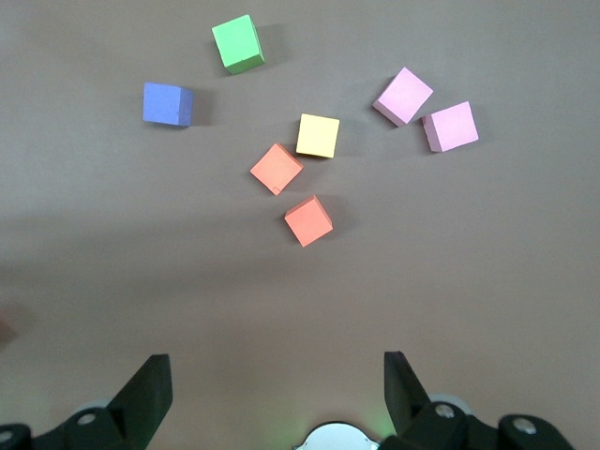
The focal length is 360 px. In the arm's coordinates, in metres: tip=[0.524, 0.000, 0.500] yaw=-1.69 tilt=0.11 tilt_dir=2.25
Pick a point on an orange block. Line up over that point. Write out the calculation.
Orange block: at (307, 219)
Going straight down, the gripper lands at: (313, 211)
Offset right in the picture ~ -0.010 m
Offset up in the picture ~ -0.014 m
Picture right, in the arm's axes = (cos(yaw), sin(yaw)) = (cos(-1.69), sin(-1.69)) = (-0.119, -0.993)
Picture up, in the arm's axes = (-sin(yaw), cos(yaw)) = (0.993, -0.119)
Move = offset right * picture right + offset up * picture up = -0.010 * (-0.119, -0.993) + (-0.014) * (0.993, -0.119) = (-0.013, 0.012) m
Target = tip + move = (0.524, 0.000) + (-0.013, 0.012) = (0.511, 0.012) m
Distance to move = sqrt((-0.013)**2 + 0.012**2) = 0.018 m
Lined up to begin with (within 0.02 m)? 0.018 < 0.02, so yes
